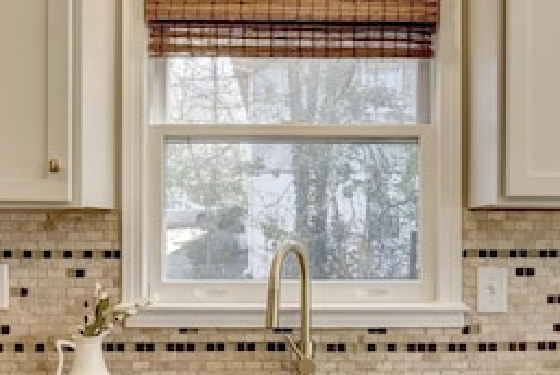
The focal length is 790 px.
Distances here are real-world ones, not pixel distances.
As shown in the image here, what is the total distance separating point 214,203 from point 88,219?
1.09ft

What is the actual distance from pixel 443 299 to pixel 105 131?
3.21 ft

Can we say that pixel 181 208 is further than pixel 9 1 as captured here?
Yes

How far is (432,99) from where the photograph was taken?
2.12 metres

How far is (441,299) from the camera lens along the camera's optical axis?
2059 millimetres

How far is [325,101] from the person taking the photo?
7.08 feet

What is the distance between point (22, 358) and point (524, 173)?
4.48 ft

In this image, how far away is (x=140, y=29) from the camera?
2.16 m

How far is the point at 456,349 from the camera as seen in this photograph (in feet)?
6.72

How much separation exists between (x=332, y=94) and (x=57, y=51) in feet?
2.37

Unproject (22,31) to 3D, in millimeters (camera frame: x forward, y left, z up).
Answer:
(1829, 570, 346)

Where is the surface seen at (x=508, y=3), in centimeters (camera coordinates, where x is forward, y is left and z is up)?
(177, -52, 42)

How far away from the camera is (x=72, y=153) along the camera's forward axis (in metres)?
1.82

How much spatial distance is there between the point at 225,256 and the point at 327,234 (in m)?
0.28

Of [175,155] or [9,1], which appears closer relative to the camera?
[9,1]

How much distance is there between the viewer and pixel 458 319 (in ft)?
6.66

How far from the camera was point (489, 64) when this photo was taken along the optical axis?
1.86m

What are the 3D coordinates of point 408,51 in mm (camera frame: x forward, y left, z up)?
(2102, -347, 363)

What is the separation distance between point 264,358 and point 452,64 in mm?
927

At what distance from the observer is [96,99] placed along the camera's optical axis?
1.96m
